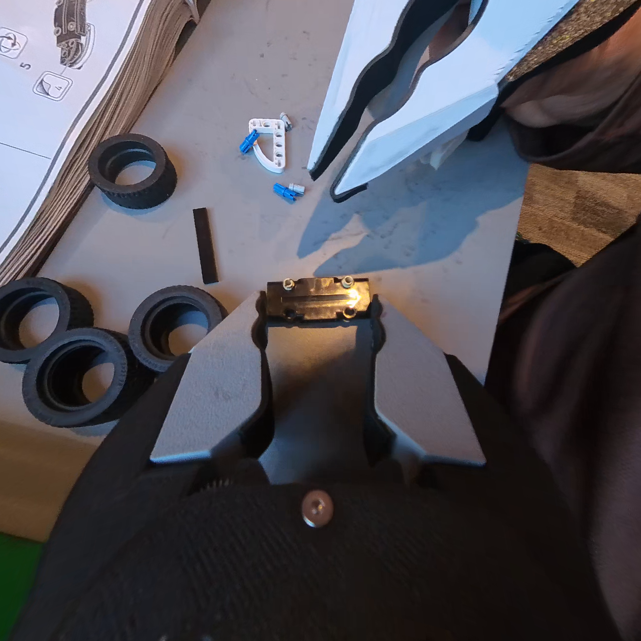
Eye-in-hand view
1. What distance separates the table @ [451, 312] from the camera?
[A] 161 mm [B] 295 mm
[A]
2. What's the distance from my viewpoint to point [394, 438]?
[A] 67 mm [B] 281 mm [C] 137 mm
[A]
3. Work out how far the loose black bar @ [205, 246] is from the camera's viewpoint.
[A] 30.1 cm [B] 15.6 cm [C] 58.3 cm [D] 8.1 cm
[B]
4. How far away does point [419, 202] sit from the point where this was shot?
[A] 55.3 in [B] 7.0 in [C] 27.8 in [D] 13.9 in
[B]
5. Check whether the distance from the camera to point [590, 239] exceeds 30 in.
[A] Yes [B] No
[A]
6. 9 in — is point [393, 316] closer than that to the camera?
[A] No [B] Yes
[B]
